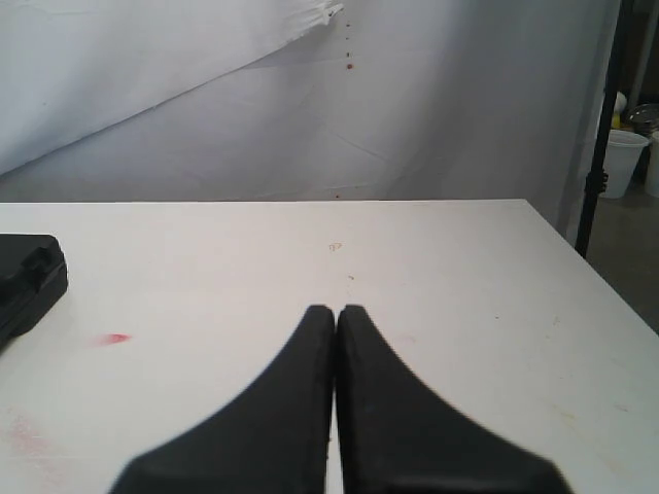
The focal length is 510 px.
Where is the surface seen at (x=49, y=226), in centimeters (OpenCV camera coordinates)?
(-33.7, 0.0, 62.0)

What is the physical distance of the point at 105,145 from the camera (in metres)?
0.946

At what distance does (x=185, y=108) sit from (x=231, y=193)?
183 mm

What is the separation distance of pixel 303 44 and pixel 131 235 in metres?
0.480

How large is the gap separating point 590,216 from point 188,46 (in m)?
0.802

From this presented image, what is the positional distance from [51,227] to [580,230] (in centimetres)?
90.5

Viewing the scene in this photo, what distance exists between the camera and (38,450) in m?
0.333

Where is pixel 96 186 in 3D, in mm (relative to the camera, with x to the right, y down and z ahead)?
(-445, -77, 980)

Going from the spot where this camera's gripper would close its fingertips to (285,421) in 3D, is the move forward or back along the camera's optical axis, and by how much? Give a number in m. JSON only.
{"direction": "back", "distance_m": 0.052}

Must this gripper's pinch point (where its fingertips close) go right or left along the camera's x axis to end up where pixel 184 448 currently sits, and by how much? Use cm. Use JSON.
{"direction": "left", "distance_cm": 1.8}

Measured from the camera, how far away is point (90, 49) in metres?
0.868

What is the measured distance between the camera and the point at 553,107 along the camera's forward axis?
0.963 m

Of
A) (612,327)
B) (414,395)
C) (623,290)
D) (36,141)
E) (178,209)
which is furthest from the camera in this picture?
(623,290)

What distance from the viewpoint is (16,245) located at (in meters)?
0.466

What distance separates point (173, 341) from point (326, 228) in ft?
0.841

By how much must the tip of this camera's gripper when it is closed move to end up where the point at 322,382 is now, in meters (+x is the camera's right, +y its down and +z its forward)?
(-0.003, -0.008, -0.037)

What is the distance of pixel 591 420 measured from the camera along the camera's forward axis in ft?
1.205

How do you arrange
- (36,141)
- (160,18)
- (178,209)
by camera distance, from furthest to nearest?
(36,141), (160,18), (178,209)

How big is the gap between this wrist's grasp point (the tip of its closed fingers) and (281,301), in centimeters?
37.6

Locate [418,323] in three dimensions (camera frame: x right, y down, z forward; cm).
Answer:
(8.2, 8.8, 46.3)

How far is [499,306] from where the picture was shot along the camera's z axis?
493 mm

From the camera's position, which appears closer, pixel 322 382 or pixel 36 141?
pixel 322 382

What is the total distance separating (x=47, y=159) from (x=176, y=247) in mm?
525

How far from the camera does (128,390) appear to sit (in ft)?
1.255

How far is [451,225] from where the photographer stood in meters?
0.649

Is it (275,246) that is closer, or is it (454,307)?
(454,307)

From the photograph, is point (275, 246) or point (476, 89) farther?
point (476, 89)
